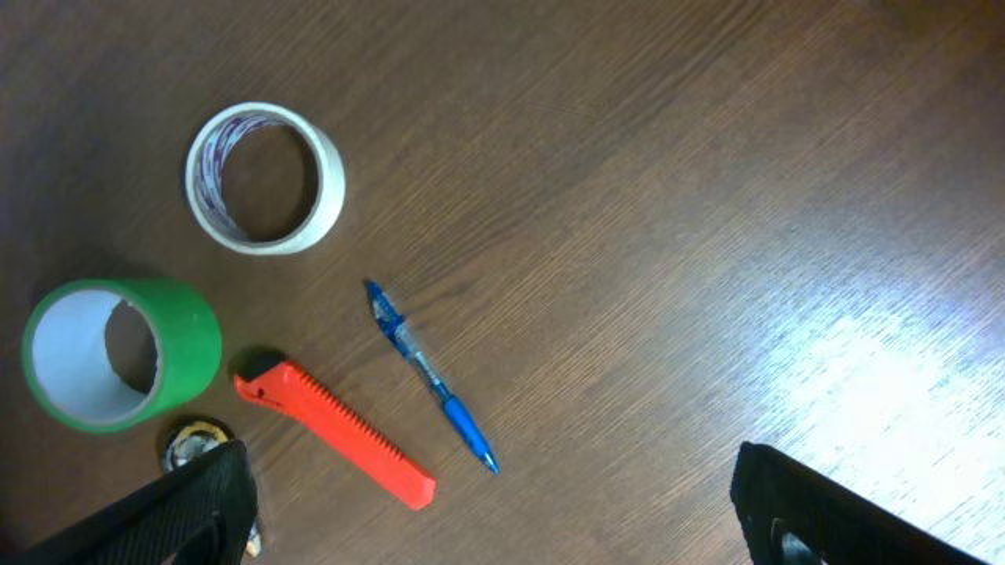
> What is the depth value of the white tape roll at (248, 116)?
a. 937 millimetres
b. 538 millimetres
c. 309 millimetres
c. 309 millimetres
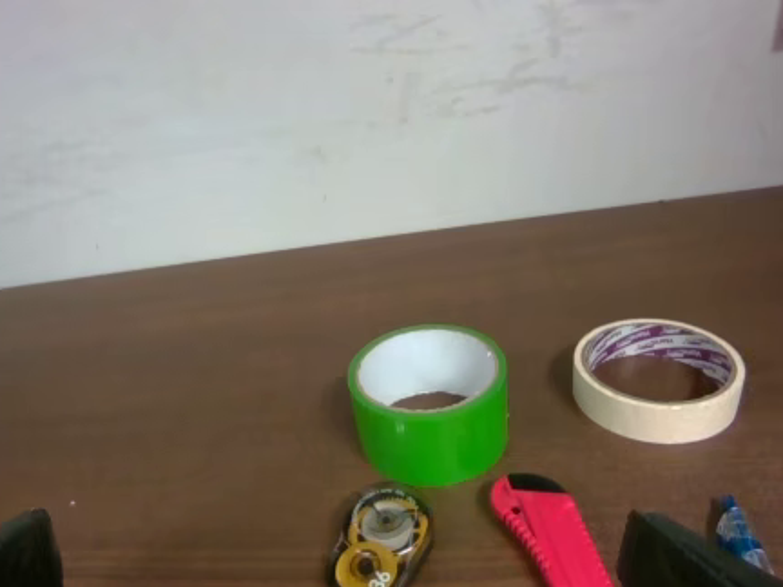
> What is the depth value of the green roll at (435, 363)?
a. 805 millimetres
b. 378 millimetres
b. 378 millimetres
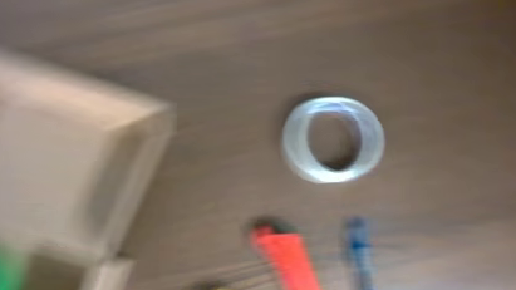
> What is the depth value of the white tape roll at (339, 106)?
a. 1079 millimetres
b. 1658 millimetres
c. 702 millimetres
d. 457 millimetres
d. 457 millimetres
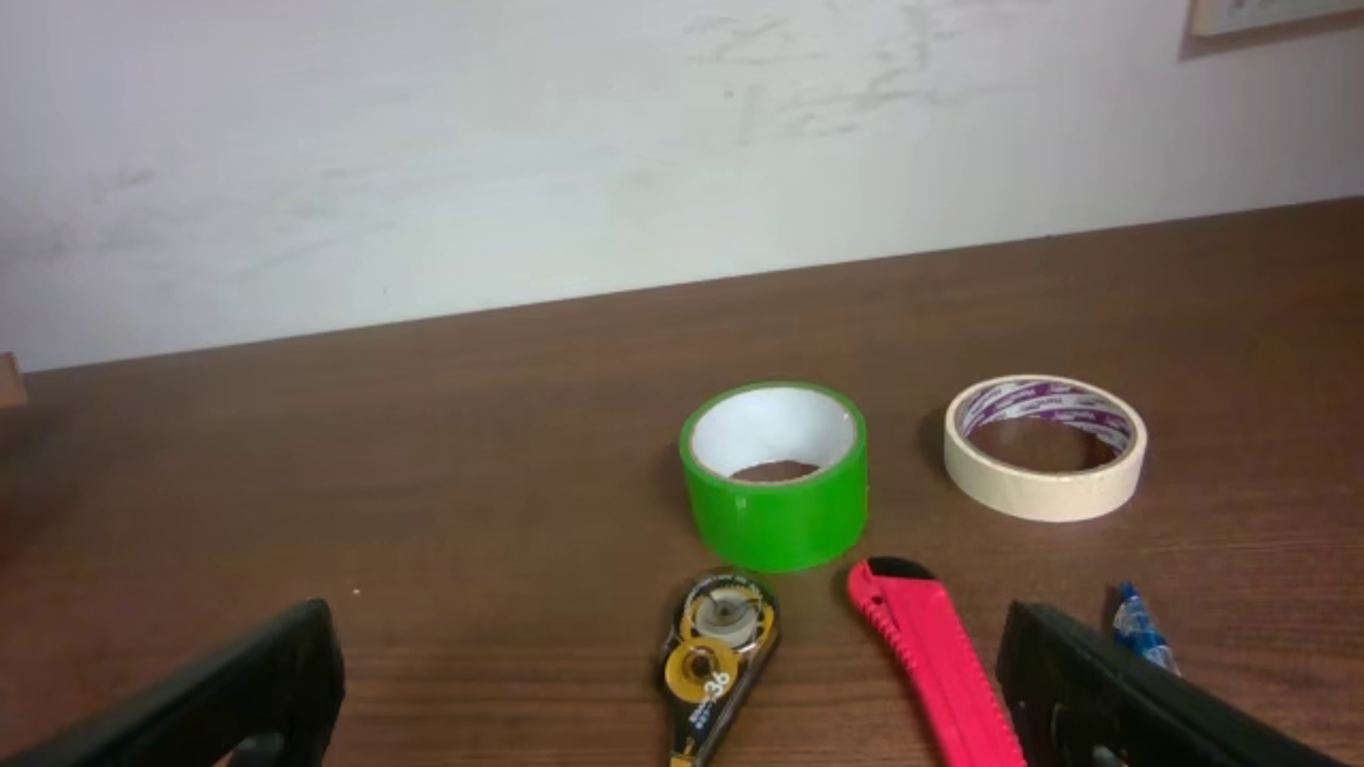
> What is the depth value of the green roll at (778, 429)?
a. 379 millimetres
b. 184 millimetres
a. 379 millimetres
